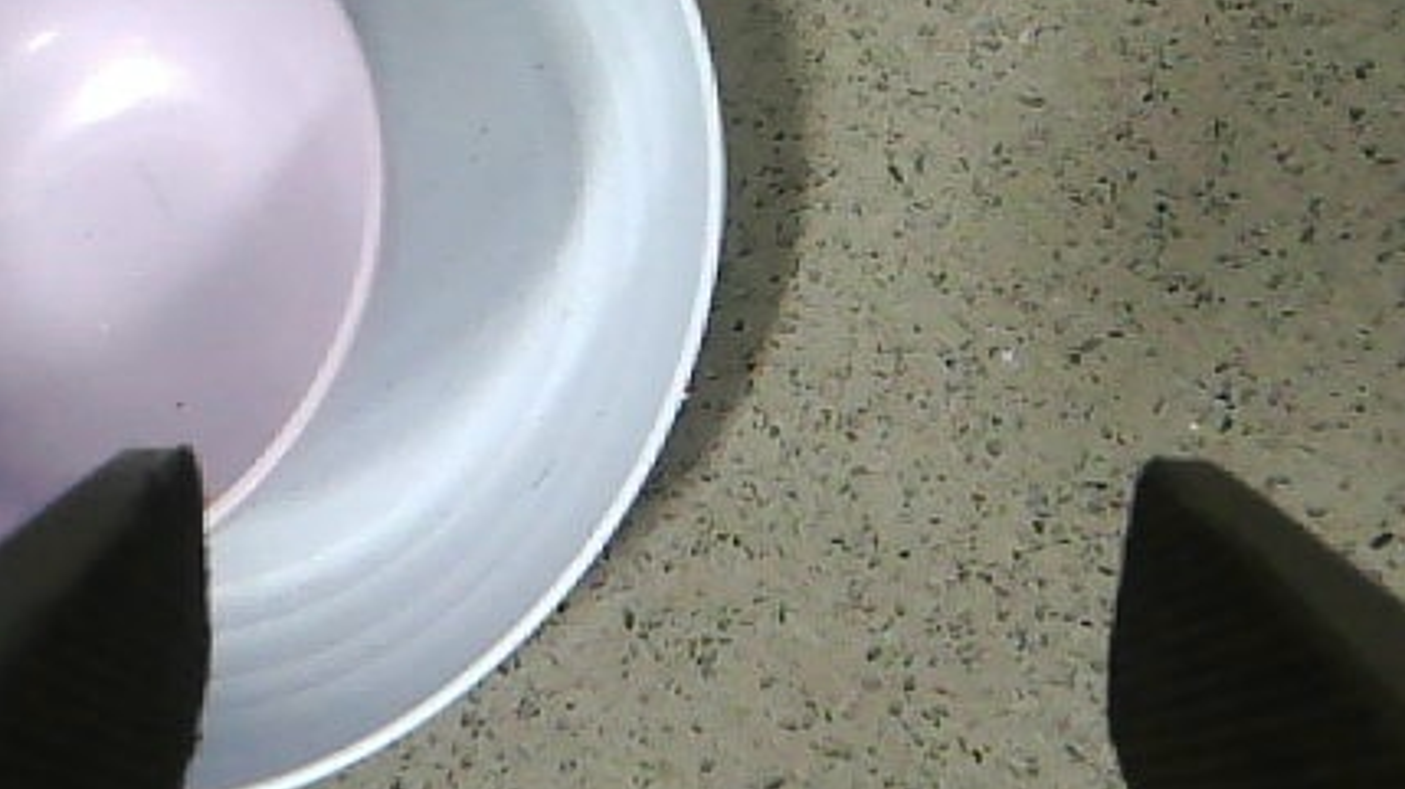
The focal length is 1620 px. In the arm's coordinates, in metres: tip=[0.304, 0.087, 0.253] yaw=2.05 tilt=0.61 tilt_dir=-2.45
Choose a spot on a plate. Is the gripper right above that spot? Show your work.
Plate: at (473, 456)
Where the gripper would land: (804, 539)
Error right in the picture ~ -0.063 m
Error up in the picture ~ 0.014 m
Picture right, in the arm's axes = (cos(yaw), sin(yaw)) = (cos(2.05), sin(2.05)) = (-0.461, 0.887)
Picture up, in the arm's axes = (-sin(yaw), cos(yaw)) = (-0.887, -0.461)
Move = error right * picture right + error up * picture up = -0.063 * (-0.461, 0.887) + 0.014 * (-0.887, -0.461) = (0.017, -0.062) m
Target = tip + move = (0.304, 0.087) + (0.017, -0.062) = (0.321, 0.025) m
Distance to move = sqrt(0.017**2 + (-0.062)**2) = 0.064 m
Lined up (within 0.02 m)? 0.064 >= 0.02, so no
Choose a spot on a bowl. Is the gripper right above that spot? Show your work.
Bowl: at (14, 188)
Where the gripper would land: (804, 539)
Error right in the picture ~ -0.159 m
Error up in the picture ~ 0.067 m
Picture right, in the arm's axes = (cos(yaw), sin(yaw)) = (cos(2.05), sin(2.05)) = (-0.461, 0.887)
Picture up, in the arm's axes = (-sin(yaw), cos(yaw)) = (-0.887, -0.461)
Move = error right * picture right + error up * picture up = -0.159 * (-0.461, 0.887) + 0.067 * (-0.887, -0.461) = (0.014, -0.172) m
Target = tip + move = (0.304, 0.087) + (0.014, -0.172) = (0.318, -0.085) m
Distance to move = sqrt(0.014**2 + (-0.172)**2) = 0.173 m
Lined up (within 0.02 m)? 0.173 >= 0.02, so no
